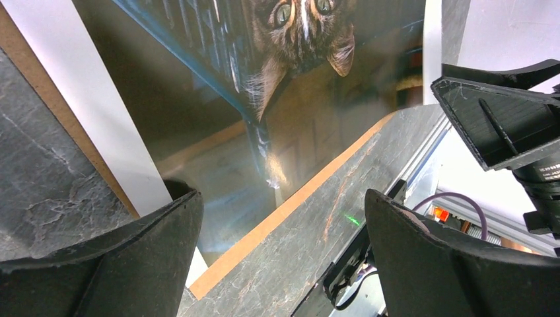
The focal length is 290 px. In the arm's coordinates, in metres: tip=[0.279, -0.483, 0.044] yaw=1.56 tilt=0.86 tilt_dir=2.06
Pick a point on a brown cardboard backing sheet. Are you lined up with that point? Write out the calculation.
Brown cardboard backing sheet: at (24, 62)
Going straight down, the gripper lands at: (240, 171)
Offset right in the image ≈ -0.077 m
Offset up in the image ≈ 0.074 m
Image right, in the arm's axes = (cos(yaw), sin(yaw)) = (cos(1.56), sin(1.56)) = (0.011, 1.000)
Image up, in the arm's axes = (-sin(yaw), cos(yaw)) = (-1.000, 0.011)
Move = offset right × image right + offset up × image up = -0.077 × (0.011, 1.000) + 0.074 × (-1.000, 0.011) = (-0.075, -0.076) m
Goal = tip + move = (0.279, -0.483) + (-0.075, -0.076) = (0.204, -0.559) m
Distance to move = √((-0.075)² + (-0.076)²) = 0.107 m
Lined up (within 0.02 m)? 0.107 ≥ 0.02, so no
